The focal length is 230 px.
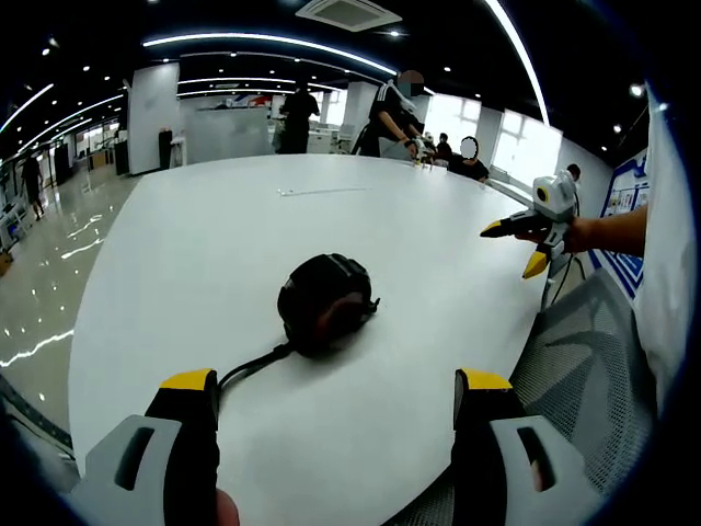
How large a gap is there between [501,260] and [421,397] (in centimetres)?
42.3

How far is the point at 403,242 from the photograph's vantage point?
0.433 m

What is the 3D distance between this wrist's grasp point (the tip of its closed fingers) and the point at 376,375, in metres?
0.100

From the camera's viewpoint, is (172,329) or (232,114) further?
(232,114)

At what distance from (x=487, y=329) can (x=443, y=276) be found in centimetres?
12.0

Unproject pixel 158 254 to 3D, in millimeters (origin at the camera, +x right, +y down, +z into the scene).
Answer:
(-307, -20, 288)

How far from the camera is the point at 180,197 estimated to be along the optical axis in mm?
481

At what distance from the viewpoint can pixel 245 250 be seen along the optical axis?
13.13 inches

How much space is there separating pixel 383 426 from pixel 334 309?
0.110m

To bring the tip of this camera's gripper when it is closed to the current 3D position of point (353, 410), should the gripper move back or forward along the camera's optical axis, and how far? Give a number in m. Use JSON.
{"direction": "forward", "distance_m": 0.054}

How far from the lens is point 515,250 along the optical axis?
53.3 cm

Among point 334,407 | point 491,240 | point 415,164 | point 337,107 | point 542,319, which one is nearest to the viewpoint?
point 334,407

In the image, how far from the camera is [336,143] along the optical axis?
4.831 meters

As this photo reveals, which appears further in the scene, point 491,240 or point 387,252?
point 491,240

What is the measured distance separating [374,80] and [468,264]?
6367 millimetres

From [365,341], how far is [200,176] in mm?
772

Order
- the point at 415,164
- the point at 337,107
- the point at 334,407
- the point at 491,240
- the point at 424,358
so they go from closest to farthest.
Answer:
the point at 334,407
the point at 424,358
the point at 491,240
the point at 415,164
the point at 337,107

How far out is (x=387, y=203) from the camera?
0.617 metres

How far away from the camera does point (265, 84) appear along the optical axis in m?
4.600

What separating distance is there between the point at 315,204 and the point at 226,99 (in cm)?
652.2

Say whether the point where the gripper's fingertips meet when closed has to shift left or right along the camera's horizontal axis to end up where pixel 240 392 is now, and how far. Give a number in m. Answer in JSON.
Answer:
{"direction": "left", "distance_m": 0.094}

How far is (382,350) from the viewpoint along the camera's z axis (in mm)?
227

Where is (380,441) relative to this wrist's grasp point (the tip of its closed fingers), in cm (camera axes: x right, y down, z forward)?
(2.4, 8.3, 3.2)

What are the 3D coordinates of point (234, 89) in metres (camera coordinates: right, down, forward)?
(-2.965, -4.731, 4.292)

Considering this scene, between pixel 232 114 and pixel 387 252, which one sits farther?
pixel 232 114

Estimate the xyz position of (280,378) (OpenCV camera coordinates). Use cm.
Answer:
(-5.8, 9.9, 18.3)

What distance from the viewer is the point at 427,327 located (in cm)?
26.2
